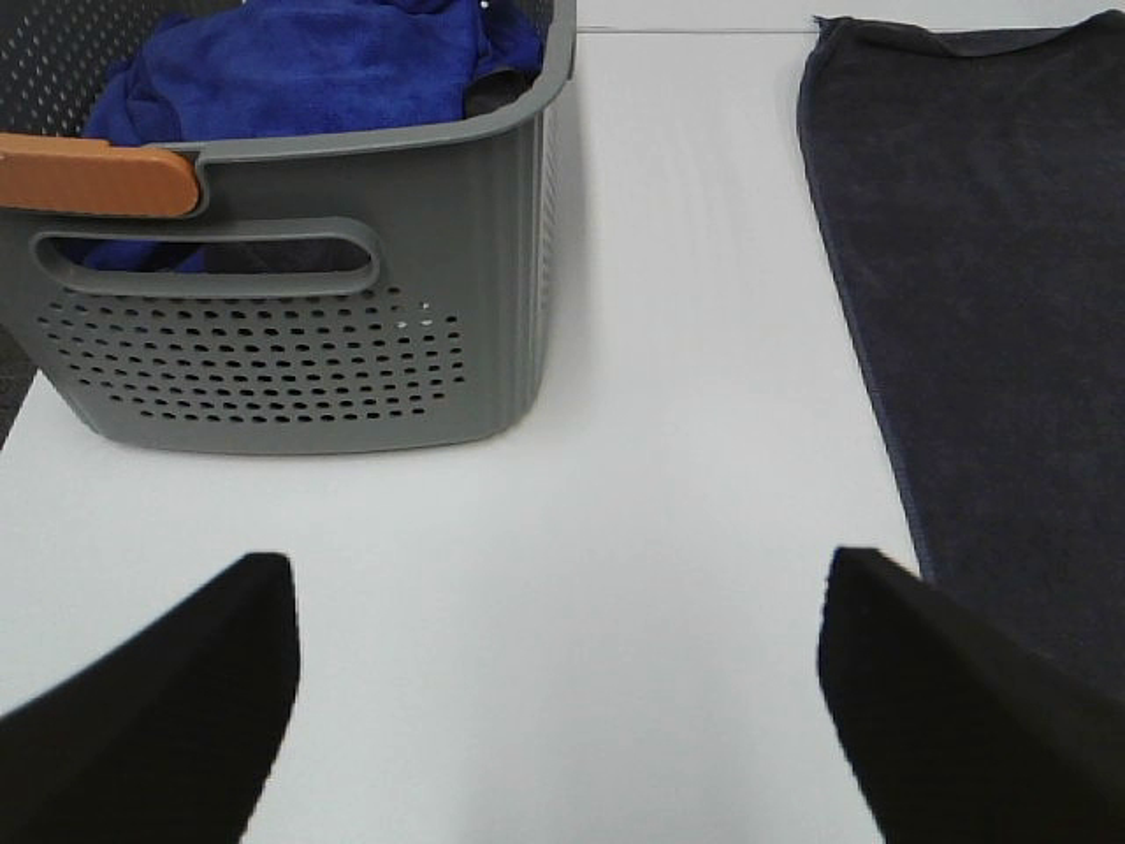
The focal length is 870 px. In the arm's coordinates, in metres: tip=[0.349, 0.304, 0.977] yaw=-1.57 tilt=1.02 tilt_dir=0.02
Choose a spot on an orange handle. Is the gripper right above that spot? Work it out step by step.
Orange handle: pixel (97, 176)
Where the gripper would land: below the picture
Offset right in the picture ≈ -0.146 m
Offset up in the picture ≈ 0.172 m
Picture right, in the arm's axes = (cos(yaw), sin(yaw)) = (cos(-1.57), sin(-1.57)) = (0.001, -1.000)
Picture up, in the arm's axes = (-sin(yaw), cos(yaw)) = (1.000, 0.001)
Move = offset right * picture right + offset up * picture up = -0.146 * (0.001, -1.000) + 0.172 * (1.000, 0.001) = (0.172, 0.146) m
Goal = tip + move = (0.349, 0.304) + (0.172, 0.146) = (0.521, 0.450) m
Distance to move = sqrt(0.172^2 + 0.146^2) = 0.226 m
Lined up (within 0.02 m)? 0.226 >= 0.02, so no
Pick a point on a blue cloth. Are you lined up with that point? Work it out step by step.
Blue cloth: pixel (301, 72)
Where the gripper would land: below the picture
Offset right in the picture ≈ -0.136 m
Offset up in the picture ≈ 0.359 m
Picture right, in the arm's axes = (cos(yaw), sin(yaw)) = (cos(-1.57), sin(-1.57)) = (0.001, -1.000)
Picture up, in the arm's axes = (-sin(yaw), cos(yaw)) = (1.000, 0.001)
Move = offset right * picture right + offset up * picture up = -0.136 * (0.001, -1.000) + 0.359 * (1.000, 0.001) = (0.359, 0.136) m
Goal = tip + move = (0.349, 0.304) + (0.359, 0.136) = (0.708, 0.440) m
Distance to move = sqrt(0.359^2 + 0.136^2) = 0.384 m
Lined up (within 0.02 m)? 0.384 >= 0.02, so no
